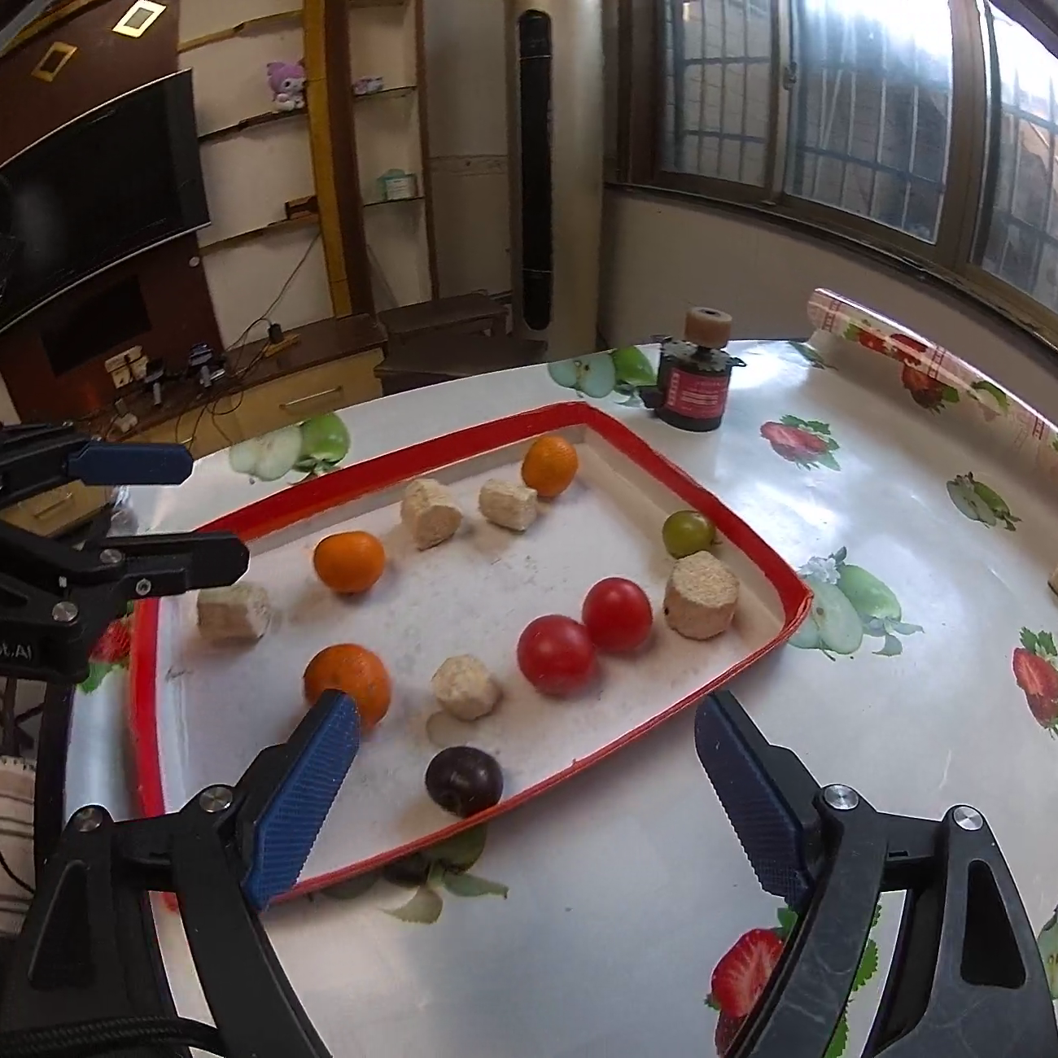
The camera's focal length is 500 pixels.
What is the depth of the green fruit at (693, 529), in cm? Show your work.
True span ≈ 2.8 cm
Edges: (661, 538), (714, 525)
Span in the image = √((714 − 661)² + (538 − 525)²) = 55 px
Distance from the camera = focal length × true span / span in the image = 500 × 2.8 / 55 = 25.5 cm
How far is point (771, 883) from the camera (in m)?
0.07
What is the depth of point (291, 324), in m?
1.75
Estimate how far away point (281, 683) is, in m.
0.21
